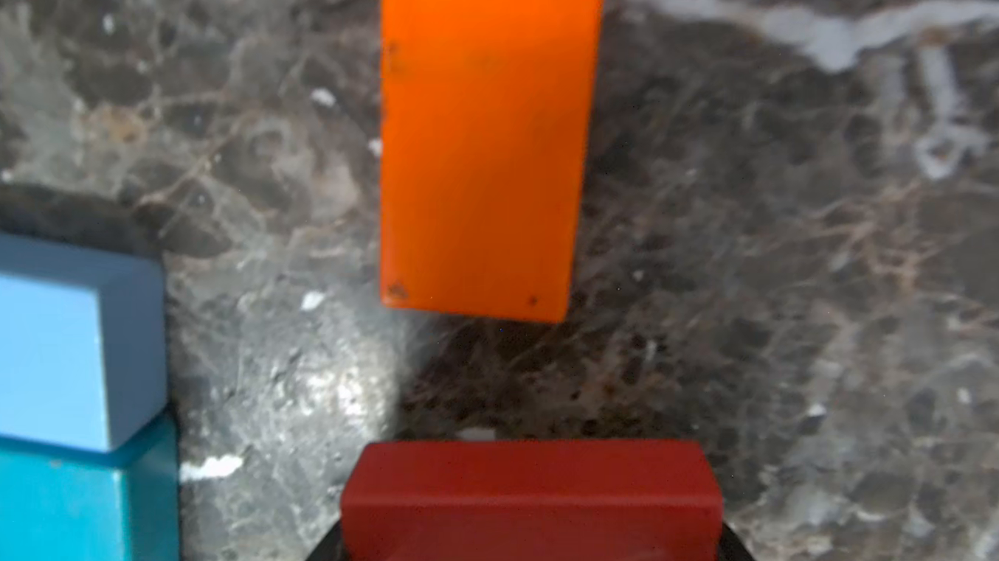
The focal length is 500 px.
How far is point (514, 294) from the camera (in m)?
0.077
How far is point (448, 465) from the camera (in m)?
0.082
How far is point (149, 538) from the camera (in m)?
0.098
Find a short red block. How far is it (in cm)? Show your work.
Location: (555, 539)
Endpoints: (346, 542), (717, 539)
Span in pixels = √((717 − 346)² + (542 − 539)²) = 371 px
Actual span ≈ 5.9 cm
Distance = focal length × actual span / span in pixels = 500 × 5.9 / 371 = 8.0 cm
